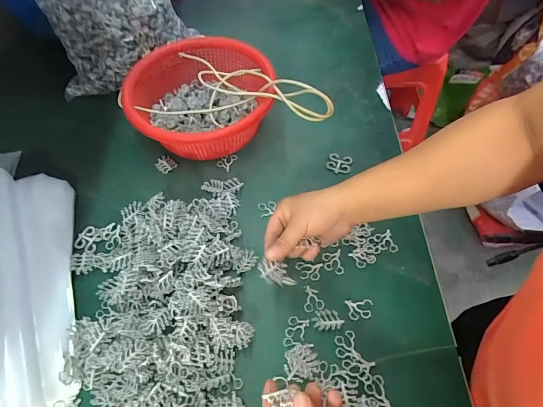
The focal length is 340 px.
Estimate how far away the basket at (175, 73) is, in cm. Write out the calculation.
Edges: (121, 100), (274, 101)
Actual size ≈ 24.2 cm
Size in the image = √((274 − 121)² + (101 − 100)²) = 153 px
Depth = focal length × actual size / size in the image = 340 × 24.2 / 153 = 53.8 cm
